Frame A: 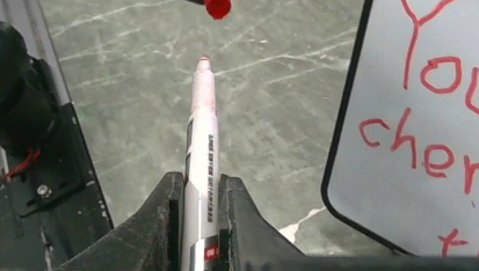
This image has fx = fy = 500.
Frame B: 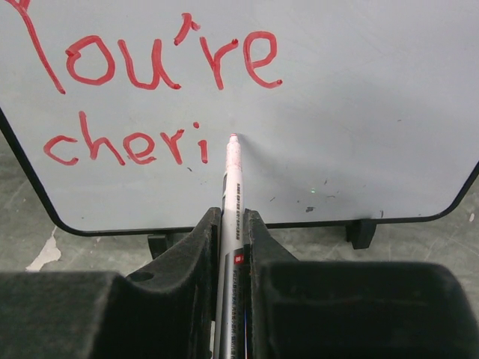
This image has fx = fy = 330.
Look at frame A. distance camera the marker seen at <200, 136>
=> 15.2 centimetres
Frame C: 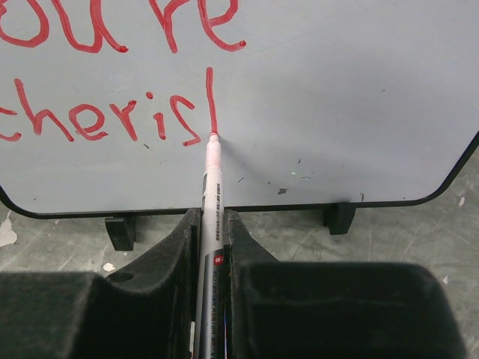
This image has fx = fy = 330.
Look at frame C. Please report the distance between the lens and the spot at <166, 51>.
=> 14.6 centimetres
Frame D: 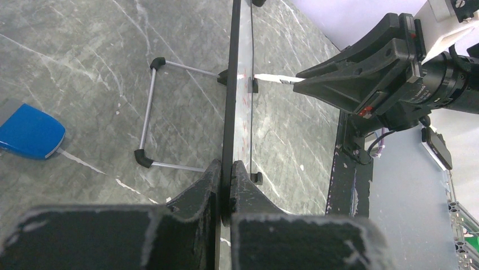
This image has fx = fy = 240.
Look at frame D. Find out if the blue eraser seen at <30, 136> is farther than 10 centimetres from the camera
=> Yes
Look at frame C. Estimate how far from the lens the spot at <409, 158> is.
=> 20.7 centimetres
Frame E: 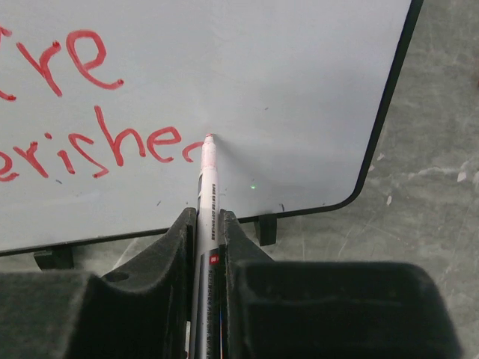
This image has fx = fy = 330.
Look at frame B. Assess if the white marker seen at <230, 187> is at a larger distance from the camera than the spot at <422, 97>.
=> No
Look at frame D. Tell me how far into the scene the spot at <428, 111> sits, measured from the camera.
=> 43.6 centimetres
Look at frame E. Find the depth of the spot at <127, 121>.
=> 17.3 centimetres
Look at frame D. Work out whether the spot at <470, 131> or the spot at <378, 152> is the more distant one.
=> The spot at <470, 131>
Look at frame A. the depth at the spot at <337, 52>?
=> 48.9 centimetres
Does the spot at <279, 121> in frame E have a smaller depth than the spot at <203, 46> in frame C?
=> No
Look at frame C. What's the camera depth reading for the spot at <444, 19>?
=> 14.6 centimetres
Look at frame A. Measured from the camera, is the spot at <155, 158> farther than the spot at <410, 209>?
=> Yes
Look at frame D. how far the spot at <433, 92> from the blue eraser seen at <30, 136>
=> 39.5 centimetres
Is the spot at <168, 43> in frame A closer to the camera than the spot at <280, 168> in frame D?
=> No
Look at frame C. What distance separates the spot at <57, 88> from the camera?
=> 15.4 centimetres
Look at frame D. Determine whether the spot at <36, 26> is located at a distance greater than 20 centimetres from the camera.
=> Yes
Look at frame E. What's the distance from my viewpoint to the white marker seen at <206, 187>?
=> 14.9 centimetres
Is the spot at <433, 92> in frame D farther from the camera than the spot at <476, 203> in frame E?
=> No
